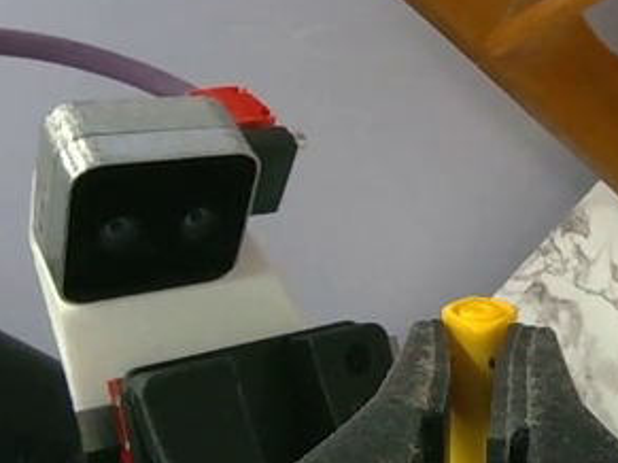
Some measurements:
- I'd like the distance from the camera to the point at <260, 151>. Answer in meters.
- ~0.233 meters
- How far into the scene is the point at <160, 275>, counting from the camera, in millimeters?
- ~229 millimeters
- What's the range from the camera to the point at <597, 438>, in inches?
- ~3.6 inches
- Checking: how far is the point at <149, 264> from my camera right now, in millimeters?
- ~226 millimeters
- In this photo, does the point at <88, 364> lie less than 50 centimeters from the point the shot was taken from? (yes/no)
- Yes
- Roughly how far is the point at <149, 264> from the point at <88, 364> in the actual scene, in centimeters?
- ~2.6 centimeters
